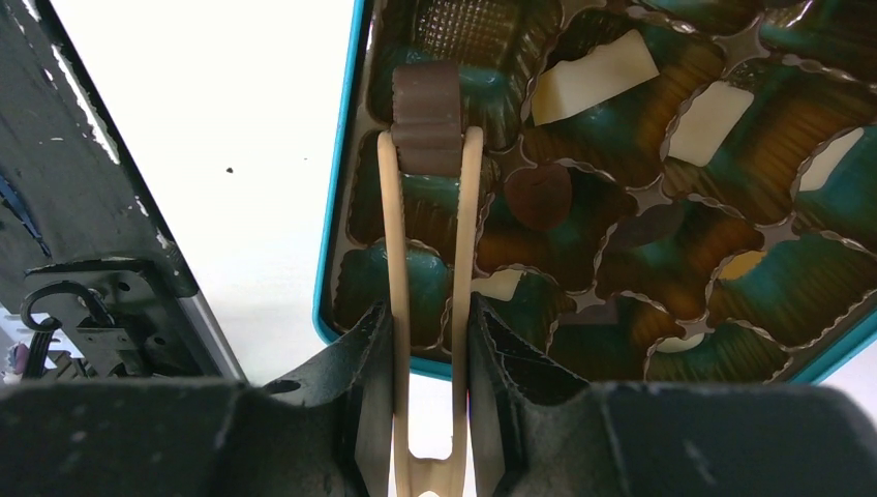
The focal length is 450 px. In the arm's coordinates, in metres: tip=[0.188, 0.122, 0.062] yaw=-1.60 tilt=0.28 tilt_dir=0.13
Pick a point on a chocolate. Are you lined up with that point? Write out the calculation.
Chocolate: at (537, 188)
Where the gripper would land: (439, 210)
Gap right in the picture ~ 0.035 m
Gap up in the picture ~ 0.027 m
Picture right, in the arm's axes = (cos(yaw), sin(yaw)) = (cos(-1.60), sin(-1.60)) = (-0.029, -1.000)
Picture up, in the arm's axes = (-sin(yaw), cos(yaw)) = (1.000, -0.029)
Move = gap right * picture right + gap up * picture up = 0.035 * (-0.029, -1.000) + 0.027 * (1.000, -0.029) = (0.026, -0.036) m
Goal = tip + move = (0.188, 0.122) + (0.026, -0.036) = (0.214, 0.086) m
Length of the move = sqrt(0.026**2 + (-0.036)**2) = 0.044 m
Lined up (within 0.02 m)? 0.044 >= 0.02, so no
